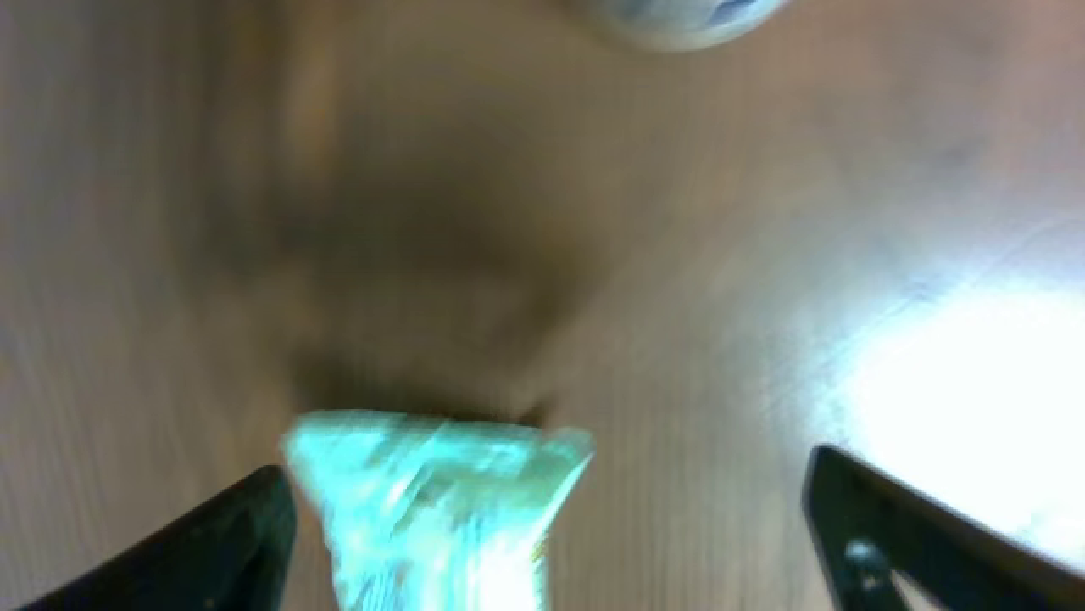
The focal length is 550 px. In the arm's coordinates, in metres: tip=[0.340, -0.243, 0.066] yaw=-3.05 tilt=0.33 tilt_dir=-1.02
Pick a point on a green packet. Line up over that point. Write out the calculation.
Green packet: at (434, 491)
Where the gripper would land: (576, 381)
Error right in the picture ≈ -0.041 m
Error up in the picture ≈ -0.033 m
Picture right, in the arm's axes = (cos(yaw), sin(yaw)) = (cos(-3.05), sin(-3.05)) = (-0.996, -0.091)
Picture up, in the arm's axes = (-sin(yaw), cos(yaw)) = (0.091, -0.996)
Move = error right × picture right + error up × picture up = -0.041 × (-0.996, -0.091) + (-0.033) × (0.091, -0.996) = (0.038, 0.037) m
Goal = tip + move = (0.340, -0.243) + (0.038, 0.037) = (0.378, -0.206) m
Distance to move = √(0.038² + 0.037²) = 0.053 m
Already lined up (within 0.02 m)? 0.053 ≥ 0.02, so no
